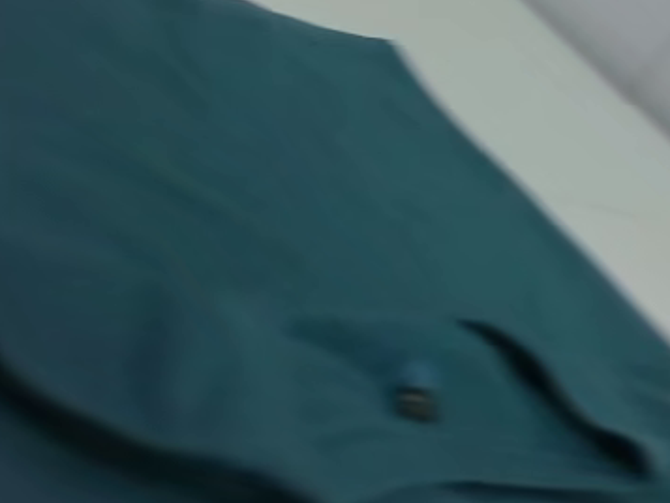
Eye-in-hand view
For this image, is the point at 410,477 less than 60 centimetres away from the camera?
Yes
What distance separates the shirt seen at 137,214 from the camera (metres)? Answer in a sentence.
The distance from the camera to the shirt seen at 137,214 is 0.400 metres.
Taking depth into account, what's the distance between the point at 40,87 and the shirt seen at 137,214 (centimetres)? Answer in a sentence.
Between the point at 40,87 and the shirt seen at 137,214, the distance is 7.3 centimetres.
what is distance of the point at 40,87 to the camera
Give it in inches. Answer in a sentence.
The camera is separated from the point at 40,87 by 17.1 inches.
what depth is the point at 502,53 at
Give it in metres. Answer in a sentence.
The z-distance from the camera to the point at 502,53 is 0.873 metres.
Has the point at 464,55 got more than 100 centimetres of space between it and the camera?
No
